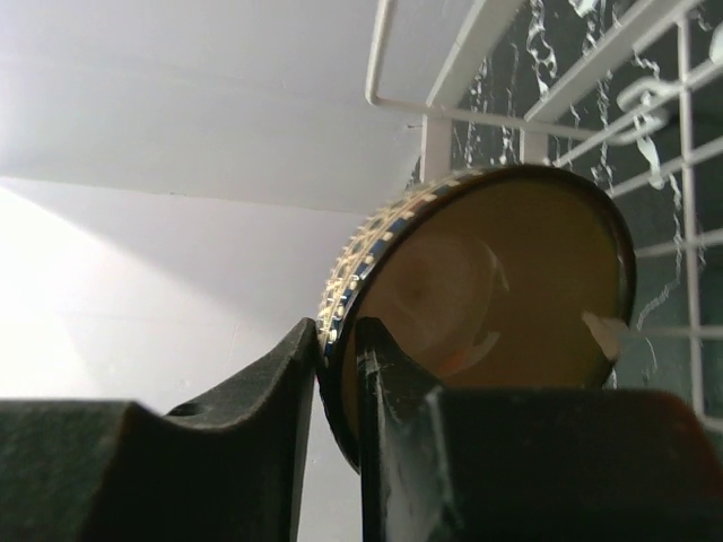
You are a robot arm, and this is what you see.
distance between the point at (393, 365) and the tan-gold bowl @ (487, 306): 8.3 centimeters
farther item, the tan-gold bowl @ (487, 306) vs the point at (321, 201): the point at (321, 201)
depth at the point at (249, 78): 64.7 centimeters
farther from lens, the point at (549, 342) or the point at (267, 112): the point at (267, 112)
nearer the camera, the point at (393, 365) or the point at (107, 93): the point at (393, 365)
